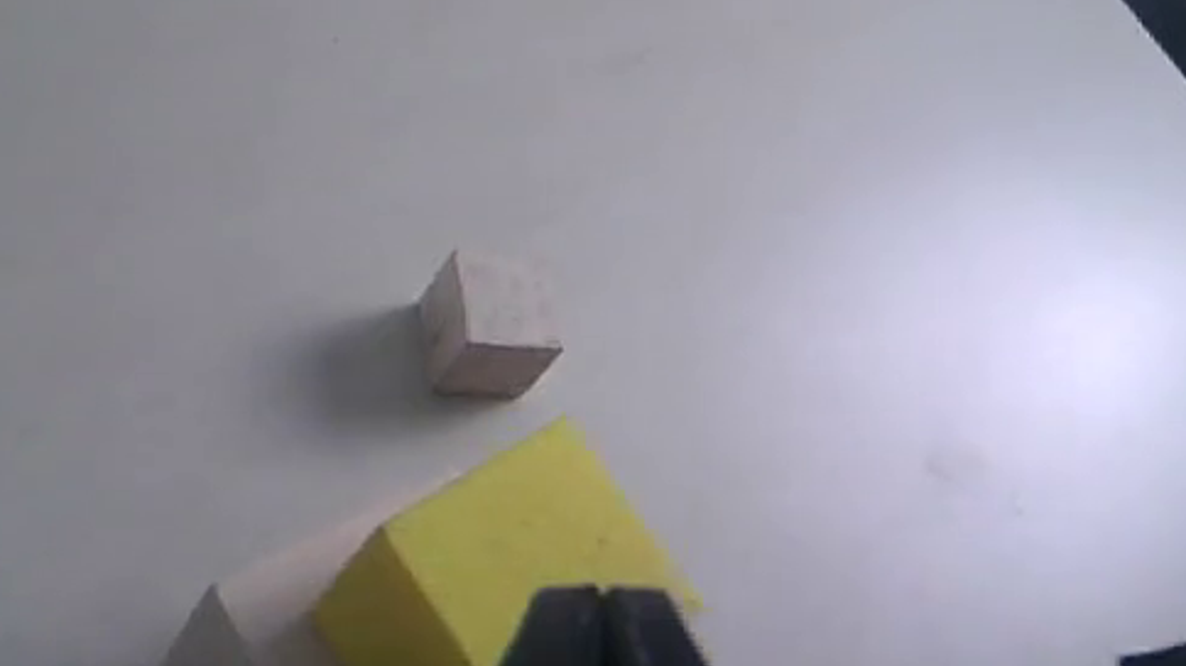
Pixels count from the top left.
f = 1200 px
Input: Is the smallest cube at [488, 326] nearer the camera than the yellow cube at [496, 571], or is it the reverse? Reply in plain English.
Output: The yellow cube is the nearer one.
